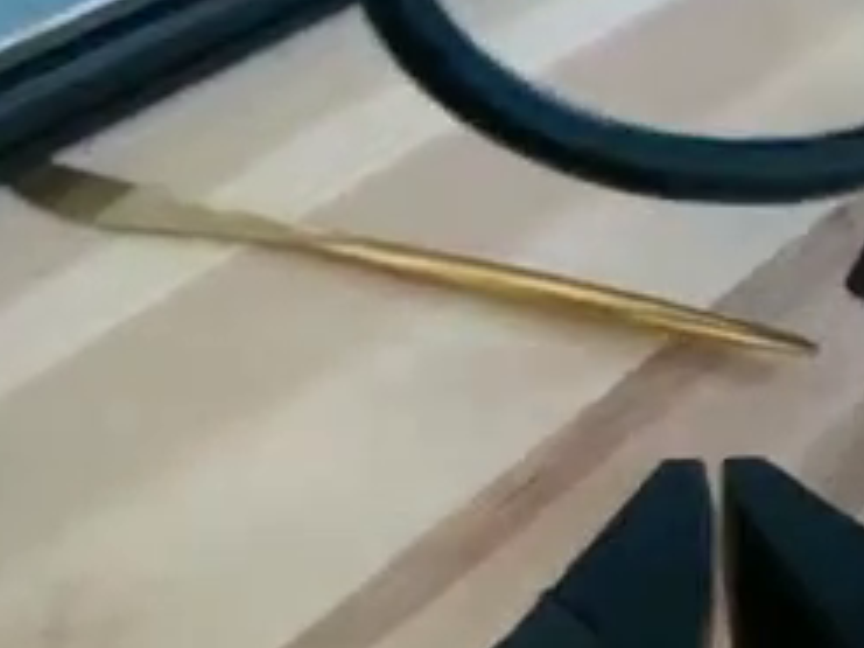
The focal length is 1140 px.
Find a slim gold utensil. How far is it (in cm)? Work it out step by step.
Pixel: (411, 260)
Endpoints: (12, 182), (787, 353)
Apparent size = sqrt((787 - 12)^2 + (353 - 182)^2) = 794 px
True size ≈ 19.9 cm
Depth = focal length * true size / apparent size = 1140 * 19.9 / 794 = 28.6 cm
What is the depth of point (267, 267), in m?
0.280
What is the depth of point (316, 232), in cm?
28.8
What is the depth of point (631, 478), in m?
0.264
